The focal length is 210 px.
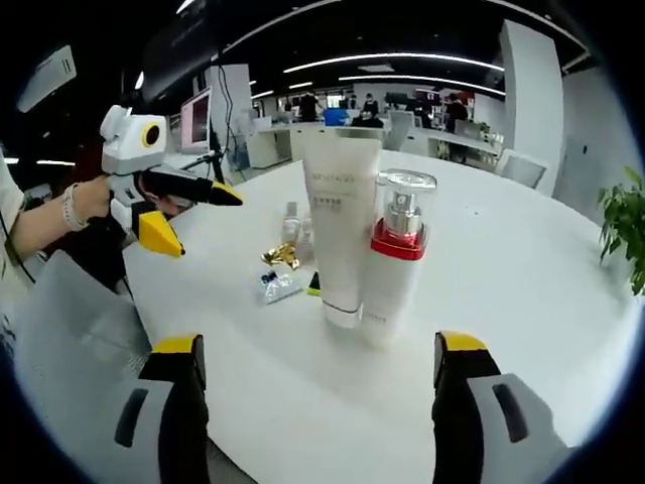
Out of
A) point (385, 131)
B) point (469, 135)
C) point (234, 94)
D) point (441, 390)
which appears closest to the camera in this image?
point (441, 390)

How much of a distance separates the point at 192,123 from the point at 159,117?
0.652 m

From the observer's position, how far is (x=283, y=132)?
340.4 centimetres

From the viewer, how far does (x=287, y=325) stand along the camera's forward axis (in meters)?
0.232

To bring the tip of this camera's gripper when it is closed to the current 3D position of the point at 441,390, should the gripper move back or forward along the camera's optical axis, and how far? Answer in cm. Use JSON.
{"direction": "back", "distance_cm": 6.5}

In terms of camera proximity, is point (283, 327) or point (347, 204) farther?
point (283, 327)

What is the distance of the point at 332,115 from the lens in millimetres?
2407

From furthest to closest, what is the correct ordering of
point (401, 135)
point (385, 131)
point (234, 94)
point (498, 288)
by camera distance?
point (234, 94)
point (385, 131)
point (401, 135)
point (498, 288)

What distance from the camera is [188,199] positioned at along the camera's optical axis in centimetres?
22.9

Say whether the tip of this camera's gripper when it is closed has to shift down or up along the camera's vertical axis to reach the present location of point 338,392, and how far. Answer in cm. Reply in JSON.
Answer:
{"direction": "down", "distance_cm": 8.3}

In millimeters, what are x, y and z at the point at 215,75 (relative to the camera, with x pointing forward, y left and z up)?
(2970, 2117, 3430)

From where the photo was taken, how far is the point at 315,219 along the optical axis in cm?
16.4

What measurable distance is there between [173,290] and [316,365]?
0.255 m

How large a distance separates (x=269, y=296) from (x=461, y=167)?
951mm

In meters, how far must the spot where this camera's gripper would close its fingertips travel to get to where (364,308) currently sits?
0.062

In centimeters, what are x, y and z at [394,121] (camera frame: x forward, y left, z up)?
(265.8, -111.5, 179.8)

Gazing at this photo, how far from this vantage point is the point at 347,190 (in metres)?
0.140

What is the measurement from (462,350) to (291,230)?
0.318 m

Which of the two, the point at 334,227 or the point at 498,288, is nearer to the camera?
the point at 334,227

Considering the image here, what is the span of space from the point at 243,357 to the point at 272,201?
0.408 metres

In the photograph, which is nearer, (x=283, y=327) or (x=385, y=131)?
(x=283, y=327)

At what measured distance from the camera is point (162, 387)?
51 mm

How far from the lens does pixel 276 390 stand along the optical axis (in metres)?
0.166

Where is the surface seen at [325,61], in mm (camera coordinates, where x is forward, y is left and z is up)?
(3829, -146, 4453)

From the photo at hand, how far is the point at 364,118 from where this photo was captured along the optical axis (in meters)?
2.311

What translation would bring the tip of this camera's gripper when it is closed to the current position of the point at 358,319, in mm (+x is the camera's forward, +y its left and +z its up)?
(88, -30, -26)

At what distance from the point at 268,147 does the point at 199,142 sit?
316.0cm
